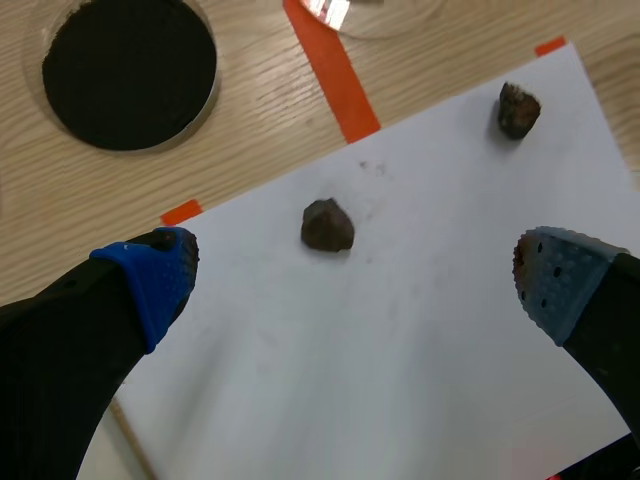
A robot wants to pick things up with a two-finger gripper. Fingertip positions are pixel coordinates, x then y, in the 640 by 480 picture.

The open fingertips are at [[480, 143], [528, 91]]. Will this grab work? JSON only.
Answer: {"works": true}

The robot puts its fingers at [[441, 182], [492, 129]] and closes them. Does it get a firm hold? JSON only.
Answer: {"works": false, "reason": "finger_hits_object"}

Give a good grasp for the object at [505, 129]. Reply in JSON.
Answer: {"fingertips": [[478, 79], [531, 152]]}

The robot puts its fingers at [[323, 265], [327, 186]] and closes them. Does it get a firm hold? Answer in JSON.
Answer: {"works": true}

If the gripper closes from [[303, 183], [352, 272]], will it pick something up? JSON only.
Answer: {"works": true}

